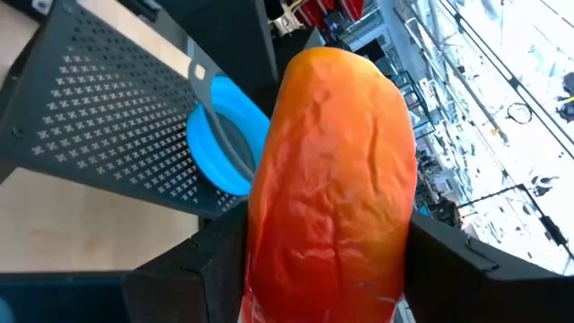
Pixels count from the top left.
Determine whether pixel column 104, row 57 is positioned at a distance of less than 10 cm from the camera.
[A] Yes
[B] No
B
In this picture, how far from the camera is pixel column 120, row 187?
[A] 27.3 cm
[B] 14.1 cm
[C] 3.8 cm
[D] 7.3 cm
A
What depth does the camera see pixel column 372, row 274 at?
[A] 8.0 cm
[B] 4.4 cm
A
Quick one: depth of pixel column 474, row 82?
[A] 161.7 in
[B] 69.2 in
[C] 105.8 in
A
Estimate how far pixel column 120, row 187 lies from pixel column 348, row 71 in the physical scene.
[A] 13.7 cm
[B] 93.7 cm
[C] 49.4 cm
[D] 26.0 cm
D
